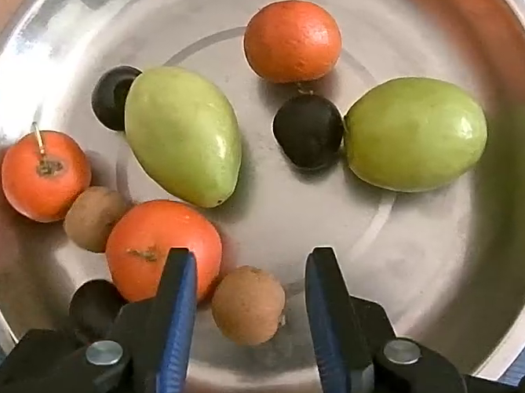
Should the camera swing right or left to bring the round steel plate located at [464, 263] toward the centre of the view?
Answer: right
After a quarter turn to the right, which edge would the round steel plate located at [464, 263] be closer to, the top or bottom?
Answer: bottom
